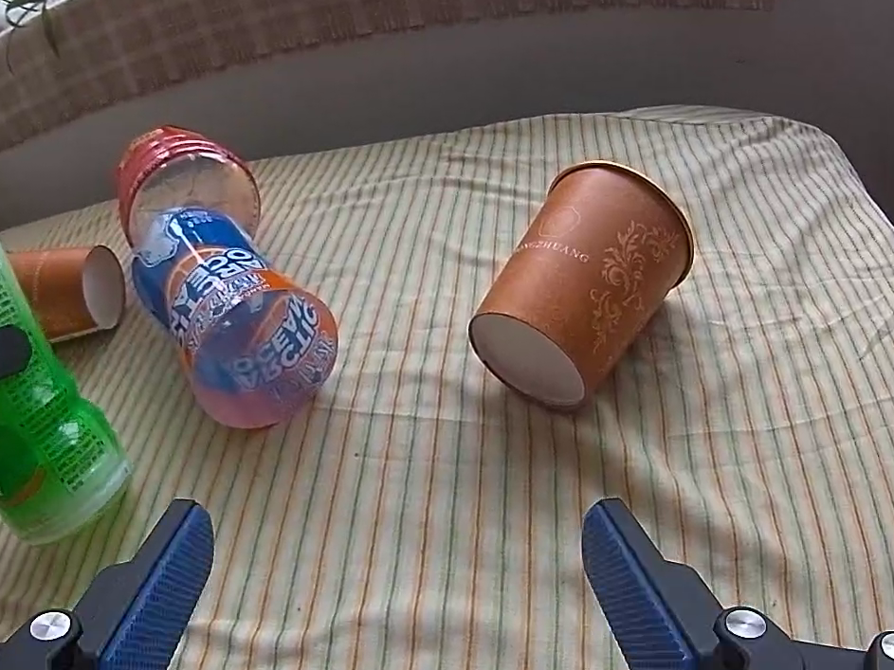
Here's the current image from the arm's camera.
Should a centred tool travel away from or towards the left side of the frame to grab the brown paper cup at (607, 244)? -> away from
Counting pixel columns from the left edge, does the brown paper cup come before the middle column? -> no
